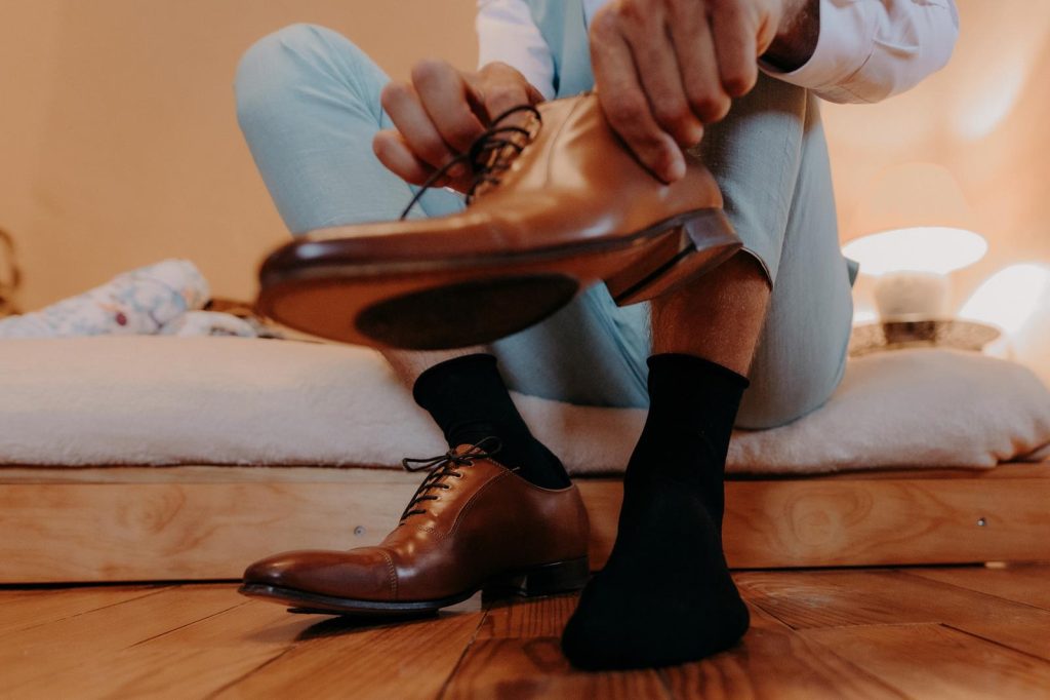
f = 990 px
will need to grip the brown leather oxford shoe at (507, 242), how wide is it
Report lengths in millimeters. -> 113
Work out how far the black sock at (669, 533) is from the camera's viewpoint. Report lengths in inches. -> 25.8
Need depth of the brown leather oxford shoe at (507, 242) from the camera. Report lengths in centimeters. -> 54.8
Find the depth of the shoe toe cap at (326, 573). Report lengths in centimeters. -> 70.1
